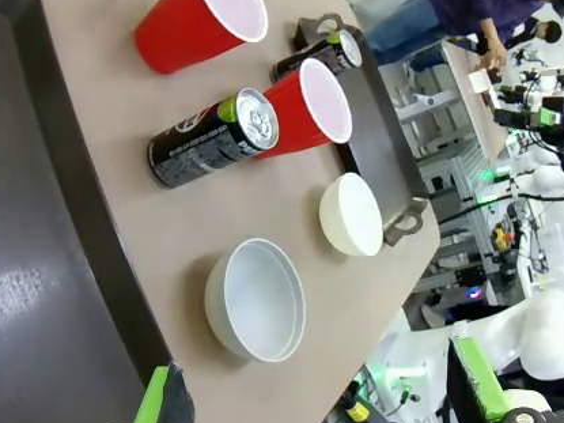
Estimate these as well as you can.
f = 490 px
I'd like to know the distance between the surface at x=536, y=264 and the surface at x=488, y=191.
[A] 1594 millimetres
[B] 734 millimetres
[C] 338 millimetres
B

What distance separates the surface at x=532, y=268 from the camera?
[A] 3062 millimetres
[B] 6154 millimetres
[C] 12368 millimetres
A

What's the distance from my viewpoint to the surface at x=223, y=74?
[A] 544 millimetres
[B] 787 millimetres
A

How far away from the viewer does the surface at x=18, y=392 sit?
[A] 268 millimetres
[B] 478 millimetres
A

